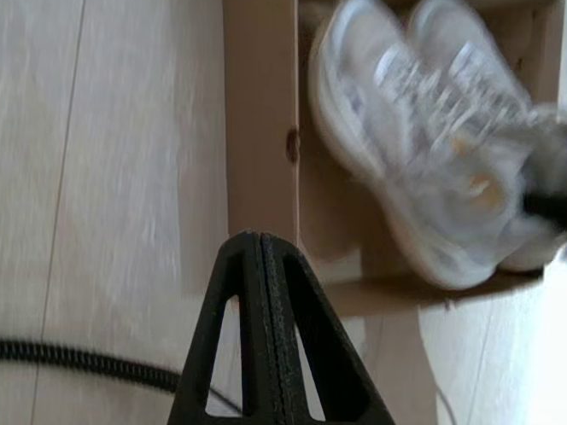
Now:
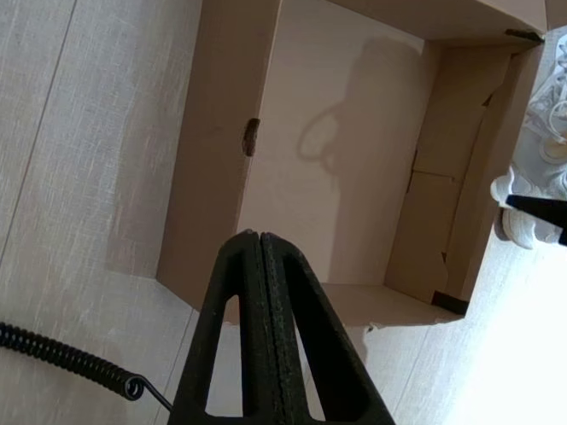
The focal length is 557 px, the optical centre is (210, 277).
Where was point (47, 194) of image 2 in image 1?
[81, 216]
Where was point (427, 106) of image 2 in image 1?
hidden
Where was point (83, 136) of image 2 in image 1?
[107, 158]
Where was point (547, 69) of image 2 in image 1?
[566, 13]
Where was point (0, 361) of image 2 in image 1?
[61, 383]
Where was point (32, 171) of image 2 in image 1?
[65, 197]
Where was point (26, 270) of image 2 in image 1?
[73, 292]
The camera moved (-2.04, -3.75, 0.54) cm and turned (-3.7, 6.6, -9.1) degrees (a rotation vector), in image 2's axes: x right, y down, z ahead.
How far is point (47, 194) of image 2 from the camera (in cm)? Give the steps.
In image 1: (81, 216)
Lens distortion: small
With the camera's turn undone = (81, 216) rotated by (3.7, -6.6, 9.1) degrees = (25, 151)
Disparity in y = 151 - 194 = -43 px
Pixels from centre = 151 - 277 = -126 px
Depth = (focal length * move down - pixels from centre * move ahead) / disparity = (557 * (-3.75) - (-126) * 0.54) / (-43) = (-2088.75 - (-68.04)) / (-43) = -2020.71 / (-43) = 47.0 cm
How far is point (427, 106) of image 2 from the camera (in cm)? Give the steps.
In image 1: hidden, so can't triangulate
Estimated depth ≈ 66.9 cm
